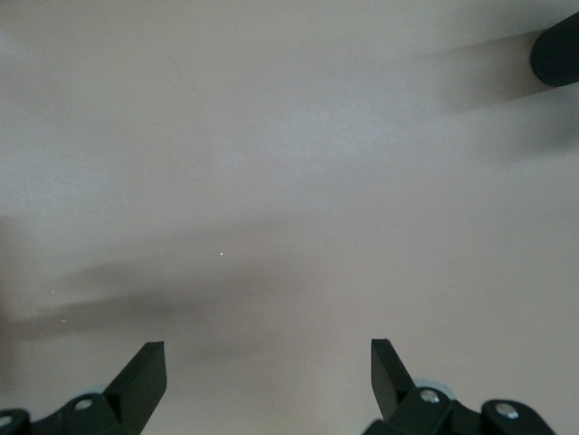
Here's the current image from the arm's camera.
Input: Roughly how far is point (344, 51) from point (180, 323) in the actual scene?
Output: 21.5 inches
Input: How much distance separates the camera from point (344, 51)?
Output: 22.3 inches
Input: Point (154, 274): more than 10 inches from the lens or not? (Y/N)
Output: Y
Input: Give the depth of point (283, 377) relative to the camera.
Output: 25.4 inches
